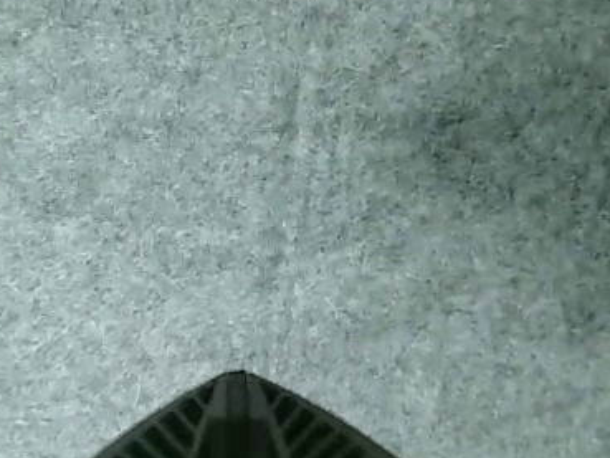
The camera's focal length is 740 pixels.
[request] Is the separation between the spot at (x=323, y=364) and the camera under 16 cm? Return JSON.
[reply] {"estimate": false}
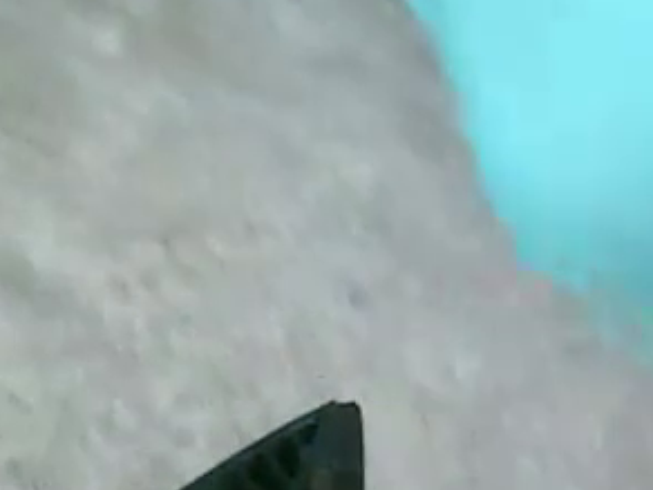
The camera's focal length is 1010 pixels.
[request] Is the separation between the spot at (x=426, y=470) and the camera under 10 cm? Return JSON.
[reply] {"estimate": false}
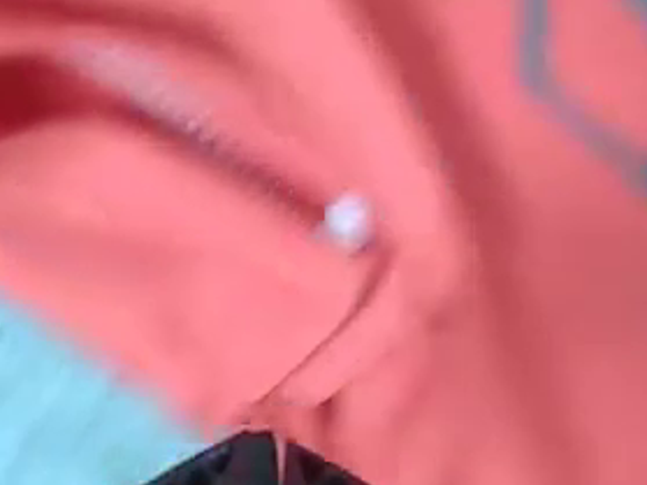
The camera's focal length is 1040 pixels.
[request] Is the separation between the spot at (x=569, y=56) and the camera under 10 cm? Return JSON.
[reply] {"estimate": false}
